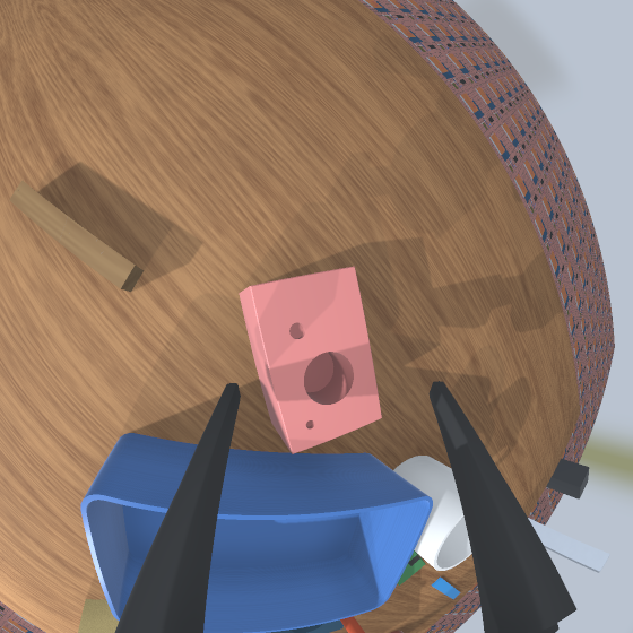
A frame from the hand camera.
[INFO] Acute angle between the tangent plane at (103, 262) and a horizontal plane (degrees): 0
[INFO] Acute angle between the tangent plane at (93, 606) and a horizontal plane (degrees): 90
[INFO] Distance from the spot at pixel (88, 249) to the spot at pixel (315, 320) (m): 0.130
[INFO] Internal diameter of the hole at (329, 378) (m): 0.027
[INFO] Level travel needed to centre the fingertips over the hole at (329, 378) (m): 0.004
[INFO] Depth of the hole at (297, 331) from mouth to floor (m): 0.003
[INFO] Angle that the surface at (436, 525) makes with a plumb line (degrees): 0
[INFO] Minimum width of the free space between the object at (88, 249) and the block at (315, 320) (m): 0.061
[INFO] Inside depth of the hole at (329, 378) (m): 0.025
